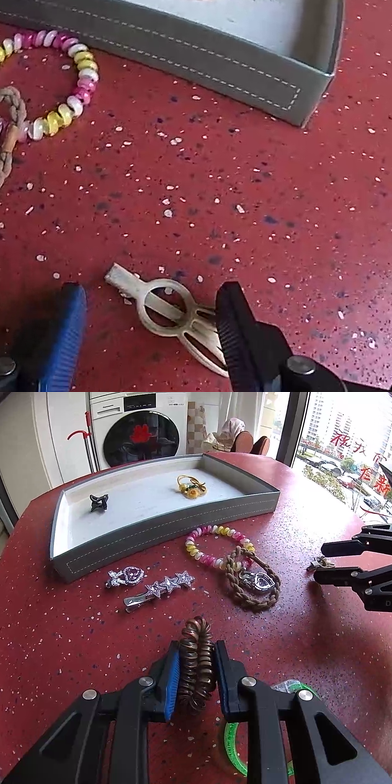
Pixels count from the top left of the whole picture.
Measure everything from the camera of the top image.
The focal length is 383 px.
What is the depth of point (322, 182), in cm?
16.1
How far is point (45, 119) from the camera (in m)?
0.158
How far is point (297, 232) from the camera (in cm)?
14.8
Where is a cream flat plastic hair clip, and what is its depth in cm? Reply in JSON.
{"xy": [178, 314], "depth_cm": 12.9}
